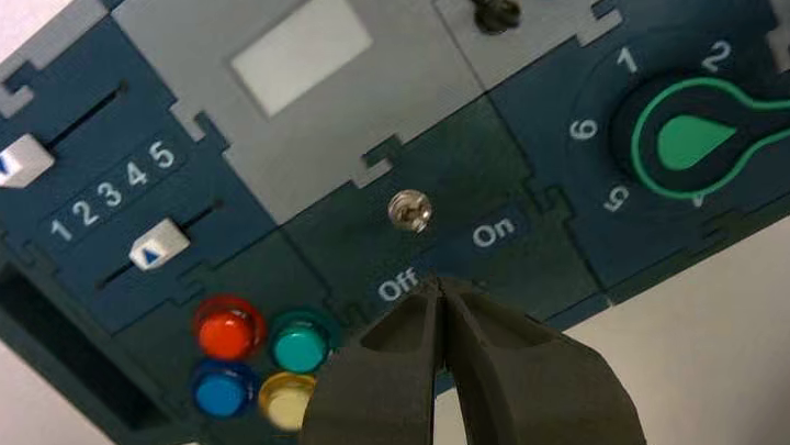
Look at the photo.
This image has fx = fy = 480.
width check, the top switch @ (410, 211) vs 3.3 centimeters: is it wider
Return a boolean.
false
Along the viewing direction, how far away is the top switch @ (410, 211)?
19.6 centimeters, roughly.
